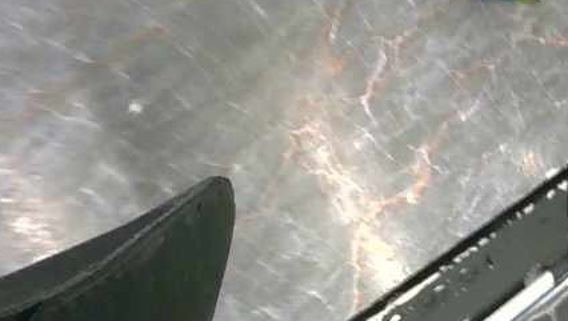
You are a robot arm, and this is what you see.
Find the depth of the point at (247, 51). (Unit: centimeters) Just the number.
31.7
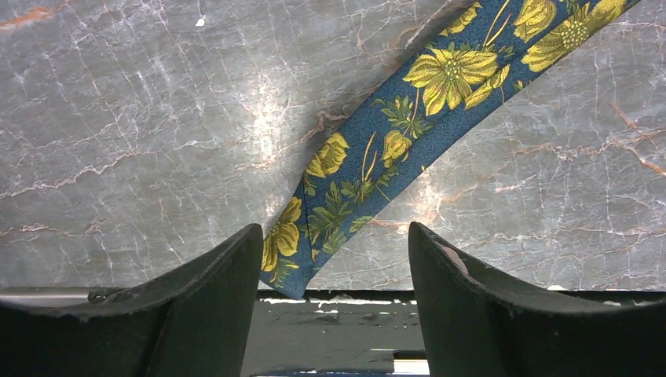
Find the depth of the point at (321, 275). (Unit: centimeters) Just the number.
21.9
